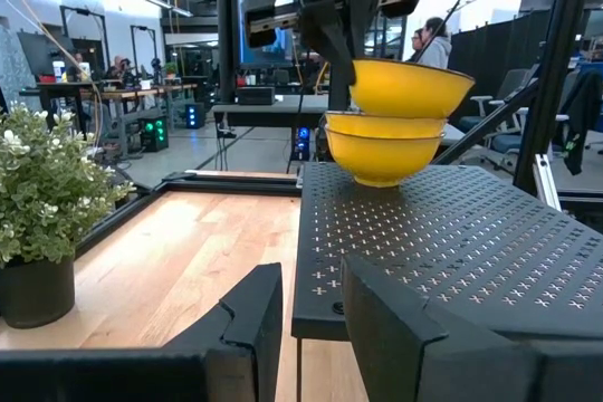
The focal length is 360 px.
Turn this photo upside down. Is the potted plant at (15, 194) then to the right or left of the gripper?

right

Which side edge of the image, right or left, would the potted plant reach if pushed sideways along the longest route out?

right

